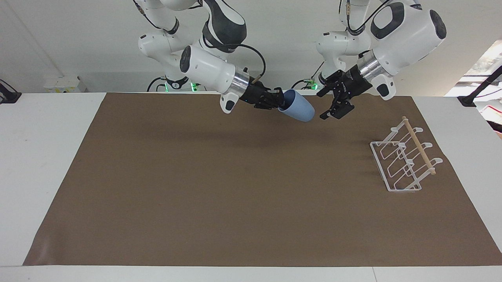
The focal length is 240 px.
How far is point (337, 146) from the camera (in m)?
1.053
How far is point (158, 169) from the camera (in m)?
0.981
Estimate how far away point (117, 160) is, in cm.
99.7
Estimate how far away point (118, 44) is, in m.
1.666
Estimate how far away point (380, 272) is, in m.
0.774
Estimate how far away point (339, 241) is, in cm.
82.9
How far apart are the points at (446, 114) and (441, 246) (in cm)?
69.7
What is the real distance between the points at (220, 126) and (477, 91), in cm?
130.5
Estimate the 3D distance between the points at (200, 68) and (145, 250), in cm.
62.4
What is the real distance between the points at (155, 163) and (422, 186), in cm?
107.7
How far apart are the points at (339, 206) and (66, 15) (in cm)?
189.0
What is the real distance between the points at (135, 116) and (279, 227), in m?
0.826
